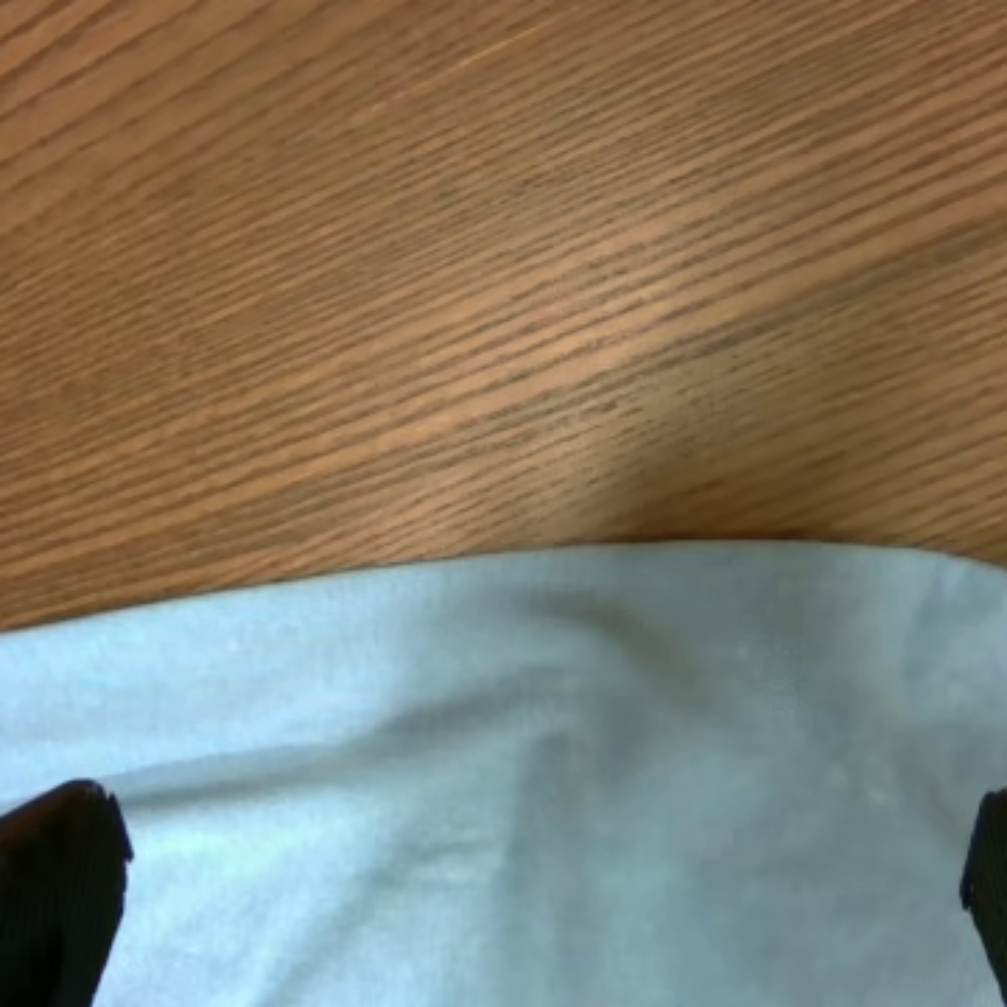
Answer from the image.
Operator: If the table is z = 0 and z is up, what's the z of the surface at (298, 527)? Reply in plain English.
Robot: It's 0mm up.
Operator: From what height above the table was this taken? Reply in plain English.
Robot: The camera is at 223mm.
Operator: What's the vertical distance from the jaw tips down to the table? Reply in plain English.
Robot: The tips are 131mm up.
